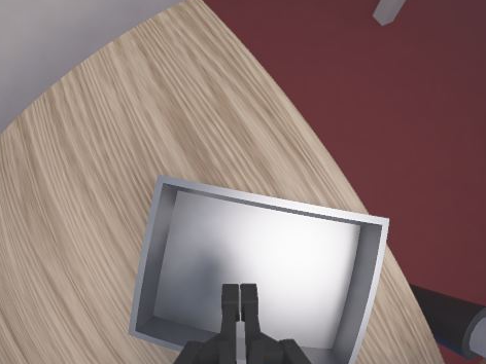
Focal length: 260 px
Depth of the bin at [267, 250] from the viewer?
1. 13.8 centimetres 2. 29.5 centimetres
2. 29.5 centimetres
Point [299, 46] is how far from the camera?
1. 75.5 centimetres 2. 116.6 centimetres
2. 116.6 centimetres
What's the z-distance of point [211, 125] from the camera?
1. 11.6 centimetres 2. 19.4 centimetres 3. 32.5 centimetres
3. 32.5 centimetres
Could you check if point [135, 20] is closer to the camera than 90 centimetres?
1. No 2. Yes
2. Yes
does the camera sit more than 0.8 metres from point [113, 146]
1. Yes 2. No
2. No
